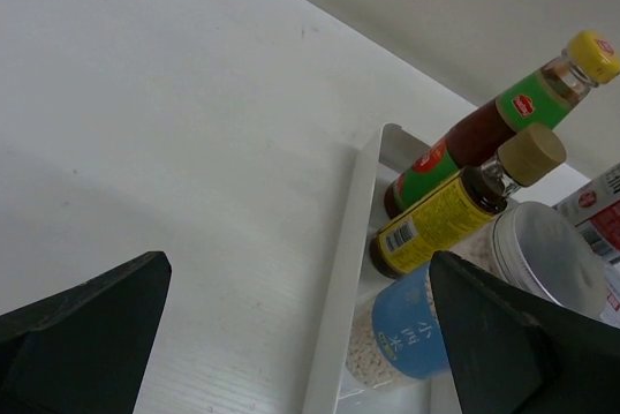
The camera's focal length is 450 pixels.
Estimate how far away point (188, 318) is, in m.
0.26
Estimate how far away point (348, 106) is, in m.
0.44
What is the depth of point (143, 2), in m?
0.38
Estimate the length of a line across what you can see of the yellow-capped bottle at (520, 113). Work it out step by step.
Real size: about 18.7 cm
Edge pixels: (388, 212), (611, 46)
Size in pixels = sqrt((611 - 388)^2 + (212 - 46)^2) = 278 px
